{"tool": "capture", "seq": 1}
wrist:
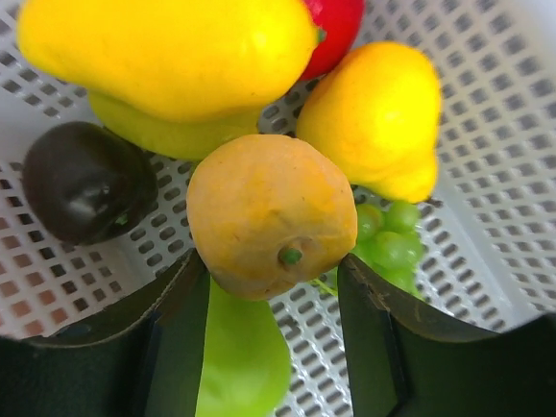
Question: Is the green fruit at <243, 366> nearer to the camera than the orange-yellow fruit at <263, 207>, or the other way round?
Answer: orange-yellow fruit

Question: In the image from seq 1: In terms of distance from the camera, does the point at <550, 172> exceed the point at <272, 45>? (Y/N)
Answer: Y

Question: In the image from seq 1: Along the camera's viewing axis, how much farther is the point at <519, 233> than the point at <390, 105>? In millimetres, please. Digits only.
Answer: 39

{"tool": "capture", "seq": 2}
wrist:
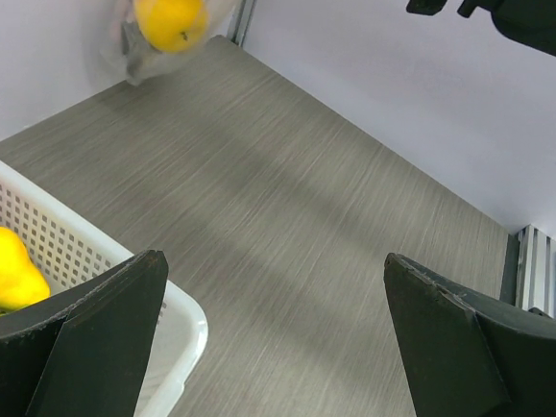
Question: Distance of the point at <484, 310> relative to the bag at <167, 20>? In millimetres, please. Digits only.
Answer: 471

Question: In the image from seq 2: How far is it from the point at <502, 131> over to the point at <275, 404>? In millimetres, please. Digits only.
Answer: 604

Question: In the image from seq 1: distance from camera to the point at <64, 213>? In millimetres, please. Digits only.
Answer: 179

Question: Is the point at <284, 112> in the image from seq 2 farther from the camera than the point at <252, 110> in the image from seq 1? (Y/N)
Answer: Y

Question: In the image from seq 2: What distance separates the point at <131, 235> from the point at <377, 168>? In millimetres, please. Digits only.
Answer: 446

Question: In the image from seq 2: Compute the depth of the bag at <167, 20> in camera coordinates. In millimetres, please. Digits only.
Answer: 446

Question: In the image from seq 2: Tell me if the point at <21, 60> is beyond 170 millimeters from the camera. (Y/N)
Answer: Y

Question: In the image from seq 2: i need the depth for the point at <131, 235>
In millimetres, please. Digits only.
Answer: 458

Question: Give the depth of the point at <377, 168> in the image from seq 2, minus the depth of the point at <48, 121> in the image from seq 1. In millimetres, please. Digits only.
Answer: 478

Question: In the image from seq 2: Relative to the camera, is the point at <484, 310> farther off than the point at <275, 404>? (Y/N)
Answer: N

